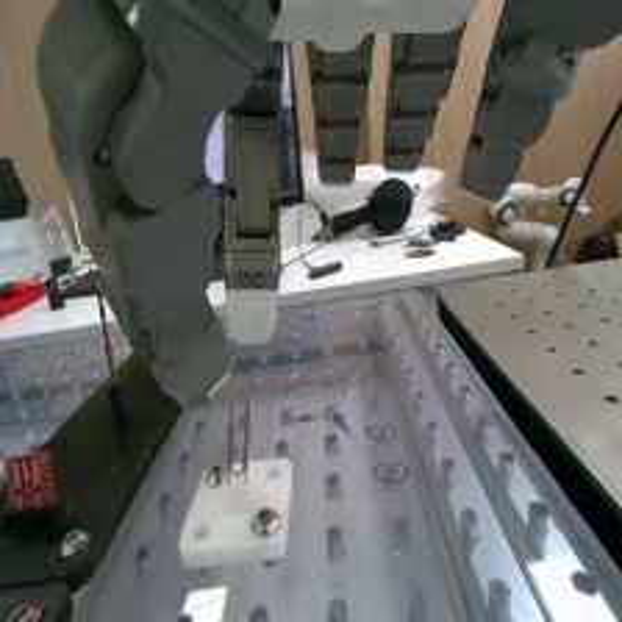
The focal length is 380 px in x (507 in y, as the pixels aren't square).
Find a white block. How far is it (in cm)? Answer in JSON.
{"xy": [223, 537], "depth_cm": 13.8}
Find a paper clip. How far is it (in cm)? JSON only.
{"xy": [240, 442], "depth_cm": 19.6}
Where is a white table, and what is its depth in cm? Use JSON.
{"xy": [365, 267], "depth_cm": 70.8}
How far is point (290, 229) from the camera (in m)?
1.065
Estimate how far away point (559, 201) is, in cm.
234.9
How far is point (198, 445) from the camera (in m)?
0.200
